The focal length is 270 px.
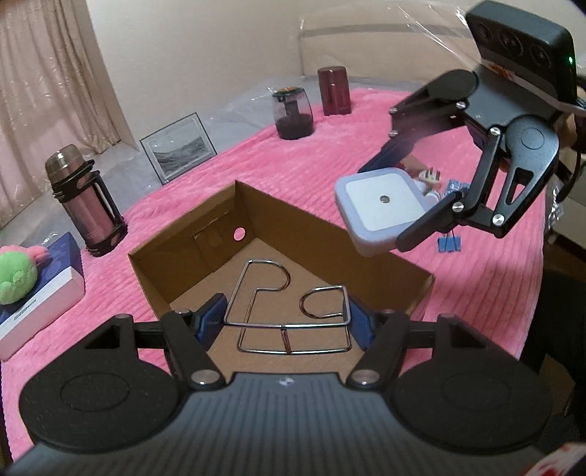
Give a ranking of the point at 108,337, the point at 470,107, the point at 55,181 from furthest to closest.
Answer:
the point at 55,181 → the point at 470,107 → the point at 108,337

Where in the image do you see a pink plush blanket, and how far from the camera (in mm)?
(293, 146), 772 mm

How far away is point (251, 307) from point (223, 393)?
35.1cm

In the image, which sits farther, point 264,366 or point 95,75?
point 95,75

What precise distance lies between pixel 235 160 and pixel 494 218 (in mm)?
730

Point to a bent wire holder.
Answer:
[289, 311]

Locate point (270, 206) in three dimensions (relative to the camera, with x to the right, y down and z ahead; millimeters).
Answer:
(-25, -36, 391)

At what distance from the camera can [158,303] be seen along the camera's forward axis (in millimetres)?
326

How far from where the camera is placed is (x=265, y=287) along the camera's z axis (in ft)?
1.38

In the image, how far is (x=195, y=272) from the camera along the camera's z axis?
44.1 cm

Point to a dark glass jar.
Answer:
[293, 113]

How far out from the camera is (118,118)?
4.038ft

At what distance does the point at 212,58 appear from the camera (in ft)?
4.10

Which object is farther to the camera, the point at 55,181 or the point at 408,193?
the point at 55,181

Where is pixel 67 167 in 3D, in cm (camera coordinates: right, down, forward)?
(-50.4, -14.7, 46.3)

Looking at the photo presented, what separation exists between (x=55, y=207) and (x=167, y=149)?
0.86m

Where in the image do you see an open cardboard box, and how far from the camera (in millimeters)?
(256, 234), 500 millimeters

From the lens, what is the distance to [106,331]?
7.5cm

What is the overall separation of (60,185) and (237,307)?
499mm

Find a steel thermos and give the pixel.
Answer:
(85, 208)

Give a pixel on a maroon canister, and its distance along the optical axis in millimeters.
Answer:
(334, 90), 896 millimeters

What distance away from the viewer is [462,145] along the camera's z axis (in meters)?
0.64

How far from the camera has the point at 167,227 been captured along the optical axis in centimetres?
37.8
